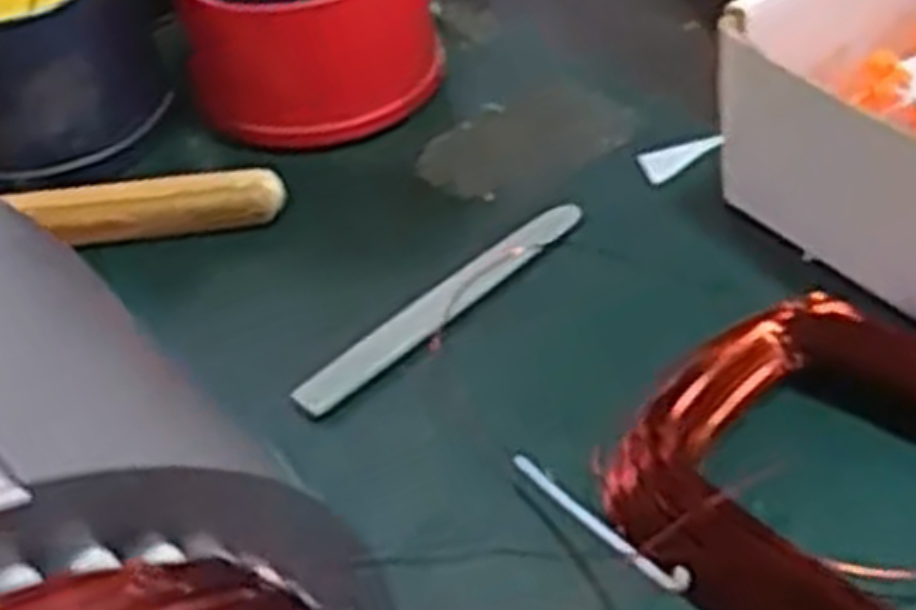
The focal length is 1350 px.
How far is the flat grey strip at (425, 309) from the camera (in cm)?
47.6
